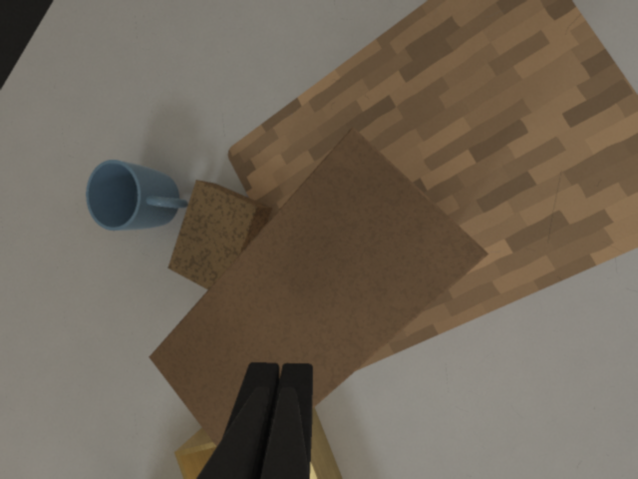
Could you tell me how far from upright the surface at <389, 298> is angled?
90 degrees.
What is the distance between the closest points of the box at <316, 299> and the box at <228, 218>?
72 millimeters.
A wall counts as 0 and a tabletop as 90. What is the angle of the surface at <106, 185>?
1 degree.
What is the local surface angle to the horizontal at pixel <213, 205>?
0 degrees.
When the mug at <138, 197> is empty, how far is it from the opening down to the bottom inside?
59 millimeters.
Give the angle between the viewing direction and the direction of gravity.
18 degrees.
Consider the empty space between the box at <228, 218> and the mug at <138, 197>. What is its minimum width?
7 millimeters.
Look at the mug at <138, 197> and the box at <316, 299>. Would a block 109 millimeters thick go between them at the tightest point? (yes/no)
Yes.
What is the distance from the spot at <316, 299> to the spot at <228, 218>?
250 millimeters.
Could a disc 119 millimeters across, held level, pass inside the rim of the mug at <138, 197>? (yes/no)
No.
